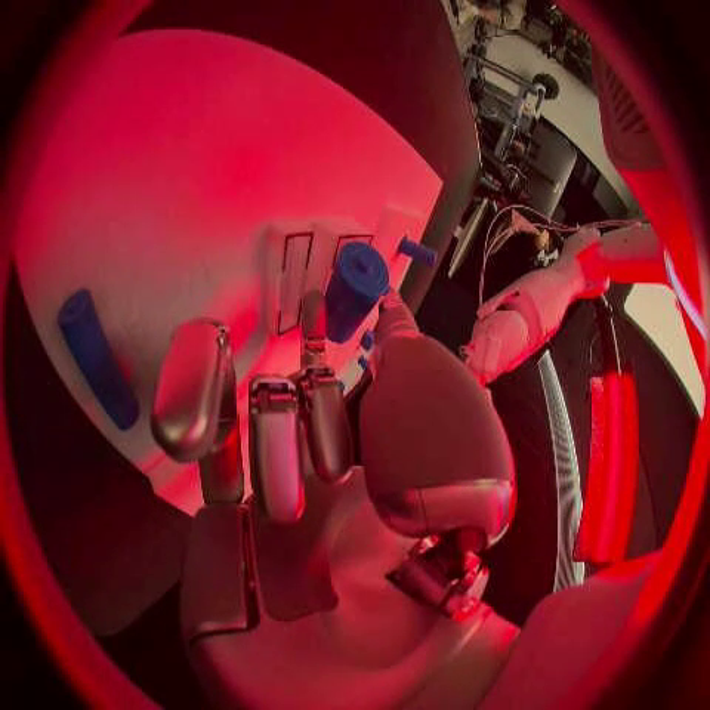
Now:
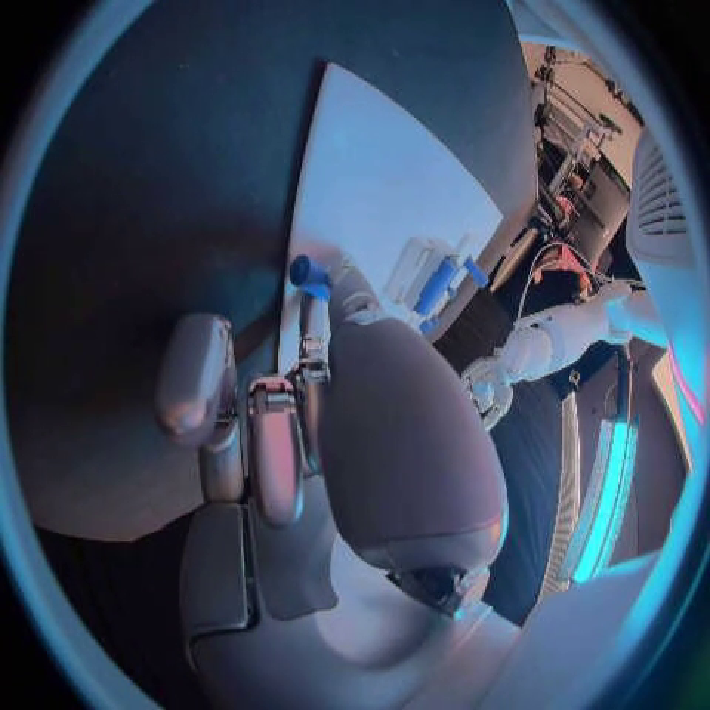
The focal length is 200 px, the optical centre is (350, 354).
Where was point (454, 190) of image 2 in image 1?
[335, 130]
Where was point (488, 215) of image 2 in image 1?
[420, 177]
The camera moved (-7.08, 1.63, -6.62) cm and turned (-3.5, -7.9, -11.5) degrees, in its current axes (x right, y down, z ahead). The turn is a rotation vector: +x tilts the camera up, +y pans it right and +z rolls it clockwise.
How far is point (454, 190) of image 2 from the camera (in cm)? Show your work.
In image 1: (335, 130)
Lens distortion: too large to triangulate
Depth by eye ≈ 14.2 cm
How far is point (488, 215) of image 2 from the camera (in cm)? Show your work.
In image 1: (420, 177)
Lens distortion: too large to triangulate
Depth by eye ≈ 22.4 cm
